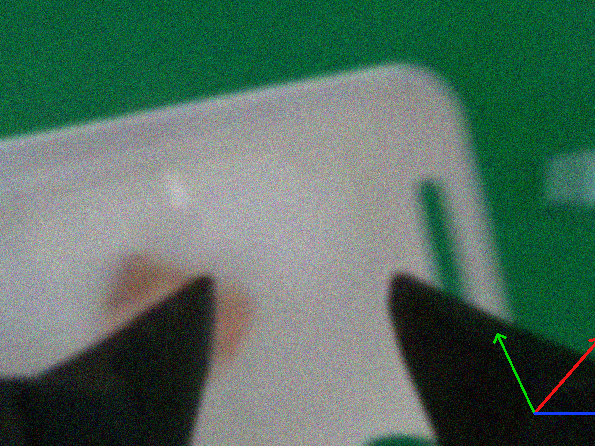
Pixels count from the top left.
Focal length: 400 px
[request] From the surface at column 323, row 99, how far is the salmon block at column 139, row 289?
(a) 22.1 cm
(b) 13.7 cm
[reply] b
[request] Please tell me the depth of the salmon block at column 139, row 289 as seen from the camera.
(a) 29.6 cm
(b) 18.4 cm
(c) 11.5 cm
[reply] b
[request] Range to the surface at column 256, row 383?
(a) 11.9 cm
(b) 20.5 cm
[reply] b
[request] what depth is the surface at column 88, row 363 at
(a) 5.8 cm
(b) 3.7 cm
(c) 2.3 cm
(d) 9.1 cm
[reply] a
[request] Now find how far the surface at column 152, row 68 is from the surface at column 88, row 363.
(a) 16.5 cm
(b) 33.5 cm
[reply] a
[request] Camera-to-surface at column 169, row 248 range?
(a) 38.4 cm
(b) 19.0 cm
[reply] b
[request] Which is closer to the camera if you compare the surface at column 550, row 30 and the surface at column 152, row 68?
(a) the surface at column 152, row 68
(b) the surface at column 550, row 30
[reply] a
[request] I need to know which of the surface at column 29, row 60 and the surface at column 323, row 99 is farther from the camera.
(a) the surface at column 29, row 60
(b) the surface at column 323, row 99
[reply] b
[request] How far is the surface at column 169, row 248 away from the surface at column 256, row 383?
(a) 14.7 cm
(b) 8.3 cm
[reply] b
